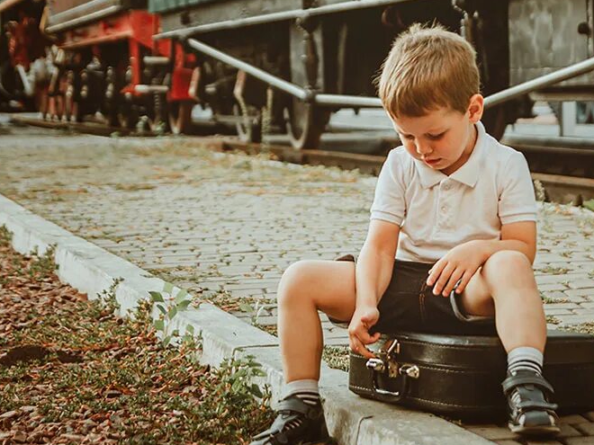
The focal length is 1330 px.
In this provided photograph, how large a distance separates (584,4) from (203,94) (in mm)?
9355

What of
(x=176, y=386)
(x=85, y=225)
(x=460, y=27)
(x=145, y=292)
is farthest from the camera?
(x=460, y=27)

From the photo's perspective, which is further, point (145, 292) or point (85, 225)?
point (85, 225)

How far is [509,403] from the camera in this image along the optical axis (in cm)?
320

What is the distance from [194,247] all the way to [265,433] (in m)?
3.70

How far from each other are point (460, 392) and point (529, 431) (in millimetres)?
250

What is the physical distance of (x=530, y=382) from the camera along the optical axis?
317 cm

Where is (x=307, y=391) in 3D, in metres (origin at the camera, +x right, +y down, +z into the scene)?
(0.03, 0.45, 3.51)

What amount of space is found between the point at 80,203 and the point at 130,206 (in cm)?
47

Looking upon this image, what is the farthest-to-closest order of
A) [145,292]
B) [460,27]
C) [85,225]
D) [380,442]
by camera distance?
[460,27] → [85,225] → [145,292] → [380,442]

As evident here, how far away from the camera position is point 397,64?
11.2 feet

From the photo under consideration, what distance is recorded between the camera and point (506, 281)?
10.8 feet

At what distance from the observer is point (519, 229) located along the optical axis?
347cm

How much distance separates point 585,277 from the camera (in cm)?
577

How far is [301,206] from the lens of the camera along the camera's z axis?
9.07 metres

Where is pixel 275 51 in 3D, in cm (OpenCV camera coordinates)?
(-24, -194, 1505)

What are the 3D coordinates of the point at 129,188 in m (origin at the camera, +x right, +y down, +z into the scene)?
(-1.37, -0.28, 10.94)

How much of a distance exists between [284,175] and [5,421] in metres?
7.80

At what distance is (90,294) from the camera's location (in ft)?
19.7

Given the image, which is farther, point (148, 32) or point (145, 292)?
point (148, 32)

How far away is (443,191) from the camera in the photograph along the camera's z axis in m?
3.52

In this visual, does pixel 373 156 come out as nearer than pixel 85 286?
No

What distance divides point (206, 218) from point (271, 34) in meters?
6.85
